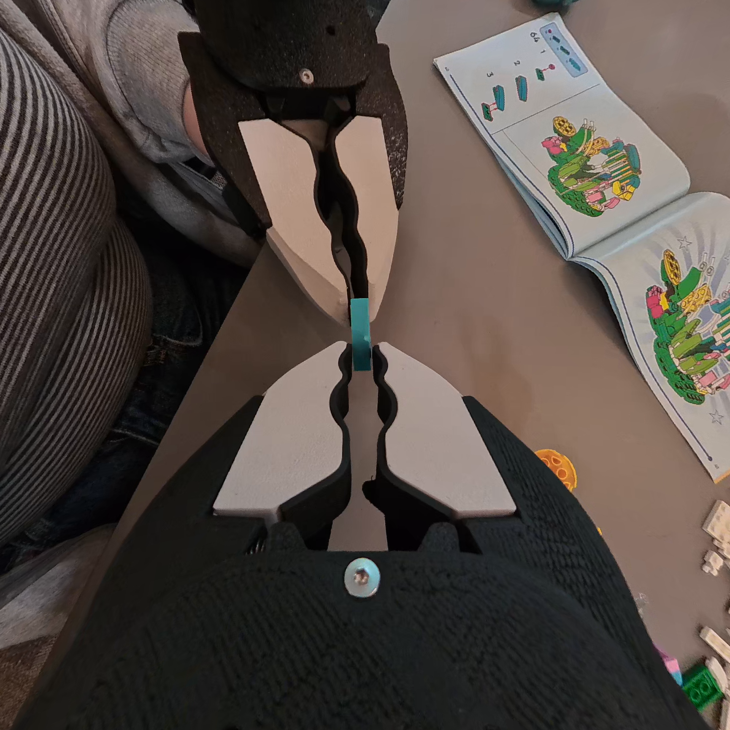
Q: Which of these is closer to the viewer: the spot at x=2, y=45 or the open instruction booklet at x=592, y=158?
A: The spot at x=2, y=45
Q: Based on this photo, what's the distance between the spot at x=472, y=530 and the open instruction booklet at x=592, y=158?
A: Approximately 309 millimeters
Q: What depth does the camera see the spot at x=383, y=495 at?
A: Approximately 74 millimeters
